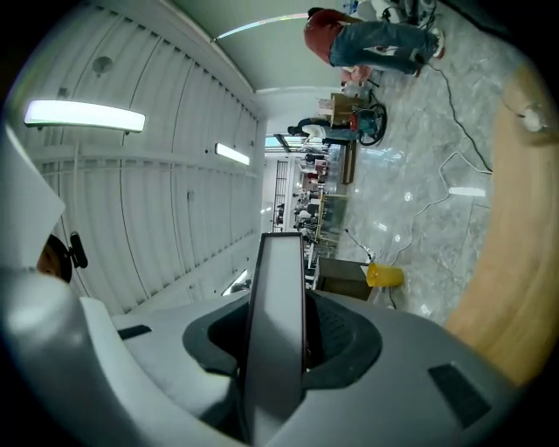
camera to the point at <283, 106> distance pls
approx. 2.90 metres
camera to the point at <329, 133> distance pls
approx. 2.33 metres
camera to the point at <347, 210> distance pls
approx. 3.33 metres
